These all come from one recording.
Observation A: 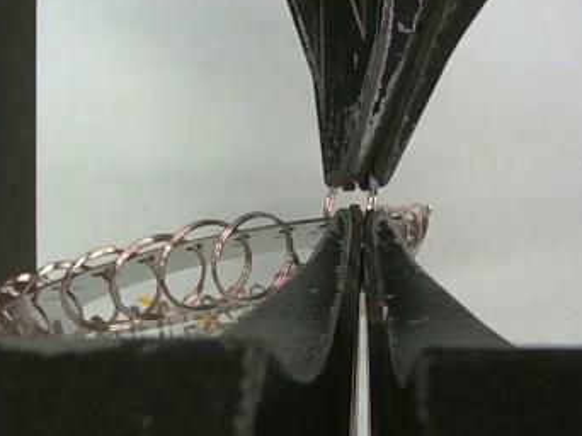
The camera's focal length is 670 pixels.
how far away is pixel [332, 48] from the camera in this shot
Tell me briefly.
Pixel [332, 48] is at a depth of 16.6 centimeters.
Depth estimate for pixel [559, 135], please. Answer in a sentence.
The estimated depth of pixel [559, 135] from the camera is 51.8 centimeters.
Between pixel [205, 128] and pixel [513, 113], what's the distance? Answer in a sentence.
Measured in 3D, the distance from pixel [205, 128] to pixel [513, 113] is 24.7 centimeters.
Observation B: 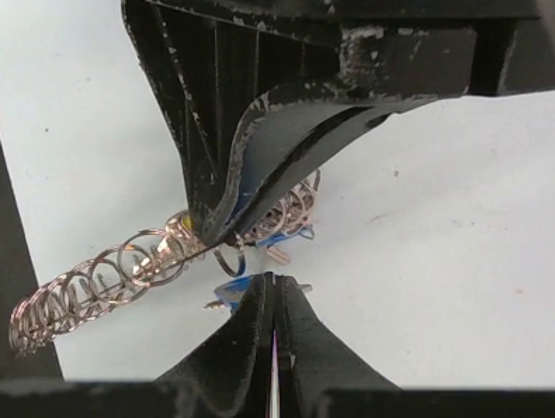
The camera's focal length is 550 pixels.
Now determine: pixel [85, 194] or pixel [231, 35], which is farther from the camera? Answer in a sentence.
Of pixel [85, 194] and pixel [231, 35], the camera is farther from pixel [85, 194].
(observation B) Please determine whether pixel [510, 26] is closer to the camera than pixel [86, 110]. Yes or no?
yes
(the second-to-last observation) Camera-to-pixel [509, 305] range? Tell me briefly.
From the lens, pixel [509, 305] is about 44.9 centimeters away.
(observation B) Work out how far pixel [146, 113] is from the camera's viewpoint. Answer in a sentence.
From where the picture was taken, pixel [146, 113] is about 35.2 centimeters away.
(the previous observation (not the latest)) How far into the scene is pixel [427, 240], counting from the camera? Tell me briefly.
The image puts pixel [427, 240] at a depth of 44.9 centimeters.
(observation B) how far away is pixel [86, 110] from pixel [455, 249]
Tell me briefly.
Pixel [455, 249] and pixel [86, 110] sit about 27.5 centimeters from each other.
